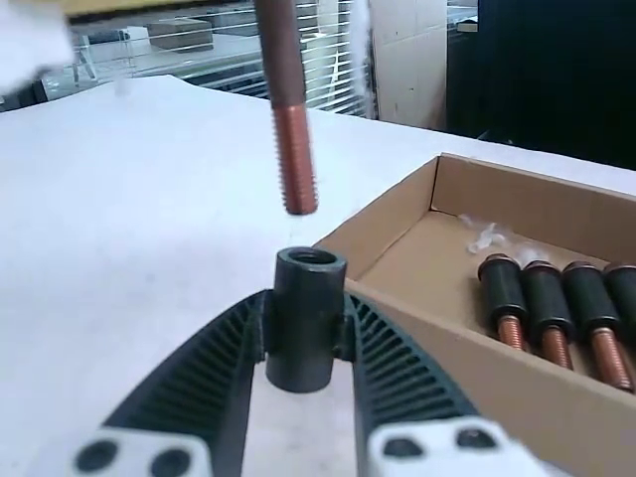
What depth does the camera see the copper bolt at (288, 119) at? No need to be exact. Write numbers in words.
Ten centimetres.
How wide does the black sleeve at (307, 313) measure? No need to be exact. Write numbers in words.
Two centimetres.
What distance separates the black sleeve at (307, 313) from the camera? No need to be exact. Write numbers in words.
Twelve centimetres.
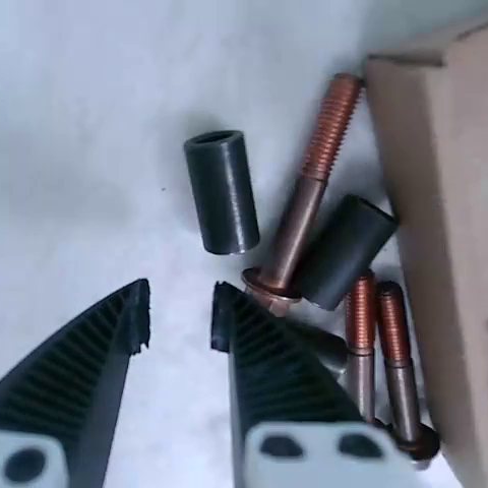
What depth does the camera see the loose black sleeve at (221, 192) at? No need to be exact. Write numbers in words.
Fourteen centimetres.
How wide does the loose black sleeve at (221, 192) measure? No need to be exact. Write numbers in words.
Two centimetres.
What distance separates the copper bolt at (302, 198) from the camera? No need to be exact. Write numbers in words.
Fourteen centimetres.
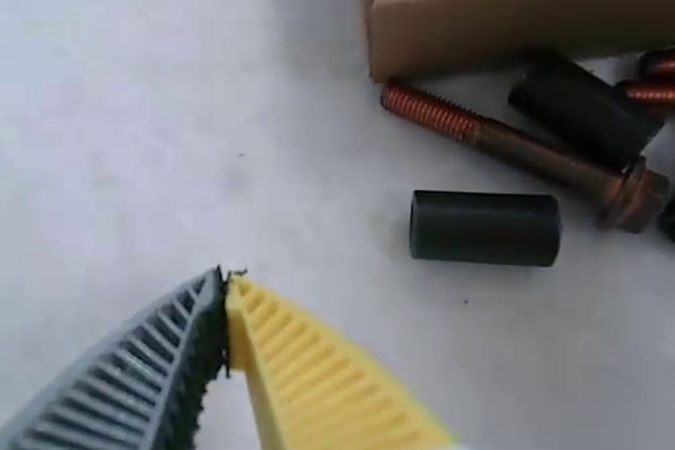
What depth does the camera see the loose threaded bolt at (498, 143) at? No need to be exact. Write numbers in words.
Seventeen centimetres.
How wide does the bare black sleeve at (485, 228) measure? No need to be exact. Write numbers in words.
Two centimetres.
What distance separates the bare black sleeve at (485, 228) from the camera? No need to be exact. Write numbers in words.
Fifteen centimetres.
